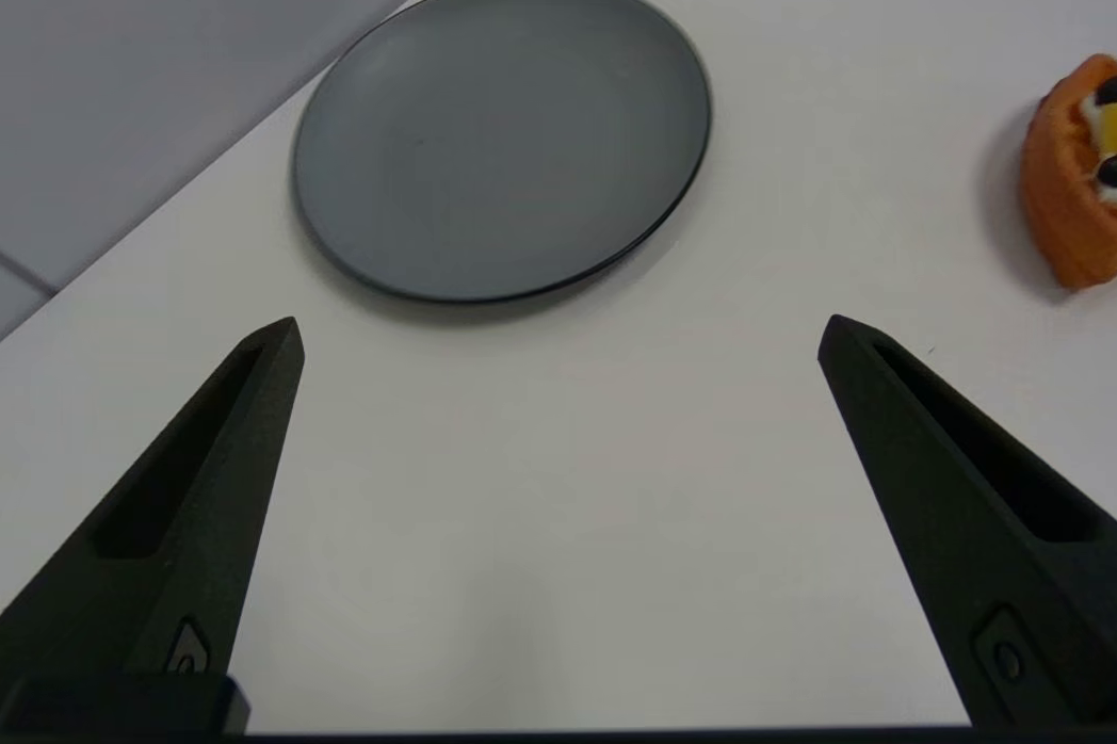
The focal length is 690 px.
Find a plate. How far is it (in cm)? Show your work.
Location: (498, 136)
Opposite edges: (291, 178), (712, 105)
Size in pixels = √((712 - 291)² + (178 - 105)²) = 427 px
Actual size ≈ 23.1 cm
Depth = focal length × actual size / size in pixels = 690 × 23.1 / 427 = 37.3 cm
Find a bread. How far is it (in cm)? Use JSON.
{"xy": [1095, 179], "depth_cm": 27.7}
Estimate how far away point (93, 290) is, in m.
0.404
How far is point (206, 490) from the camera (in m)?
0.081
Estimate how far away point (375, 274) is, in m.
0.347
